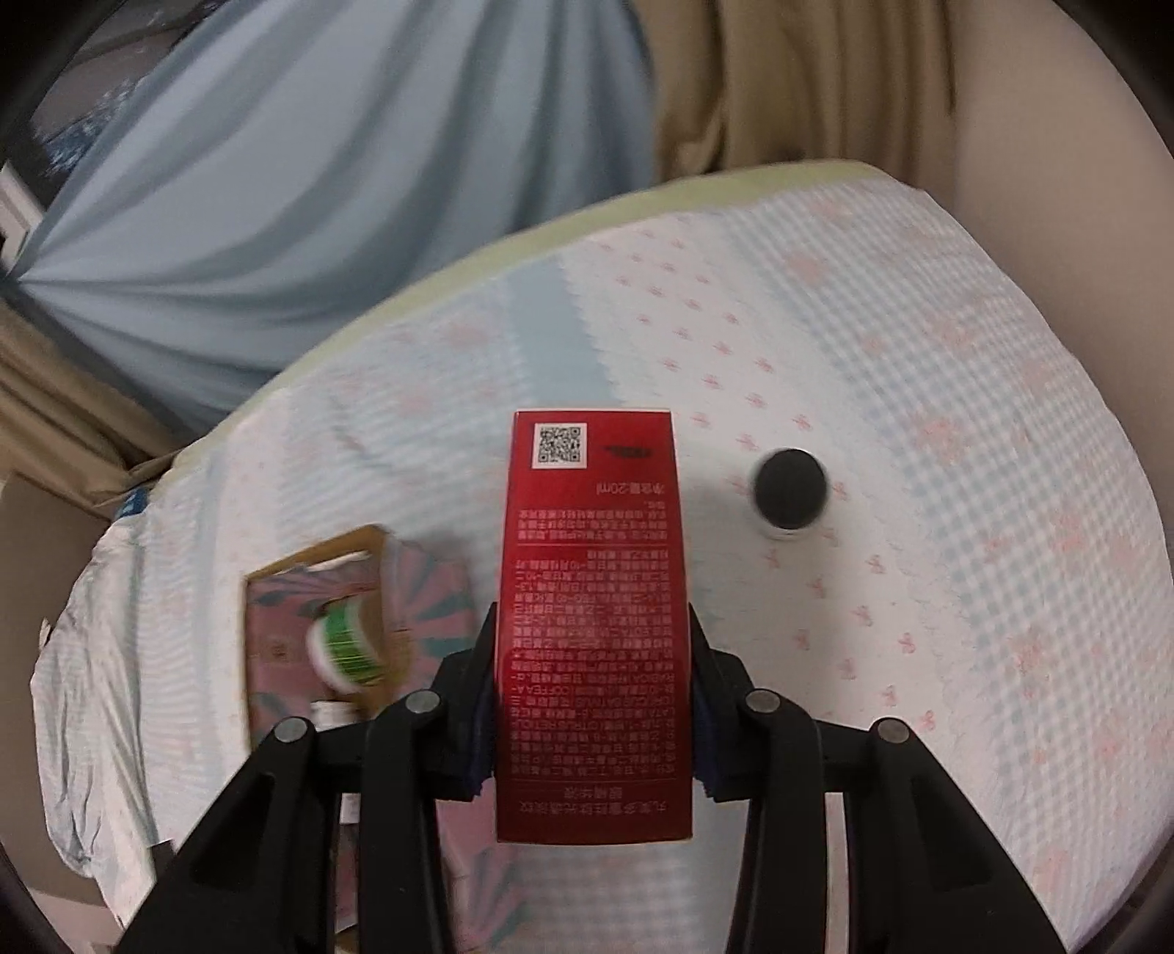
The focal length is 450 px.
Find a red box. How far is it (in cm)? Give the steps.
Pixel: (593, 614)
Opposite edges: (498, 627), (687, 627)
Span in the image = 687 - 498 = 189 px
True span ~ 3.7 cm
Depth = focal length * true span / span in the image = 450 * 3.7 / 189 = 8.8 cm
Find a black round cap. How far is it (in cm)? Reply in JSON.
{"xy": [789, 488], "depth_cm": 26.8}
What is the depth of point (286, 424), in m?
0.488
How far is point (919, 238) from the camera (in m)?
0.348
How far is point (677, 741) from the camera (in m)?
0.077
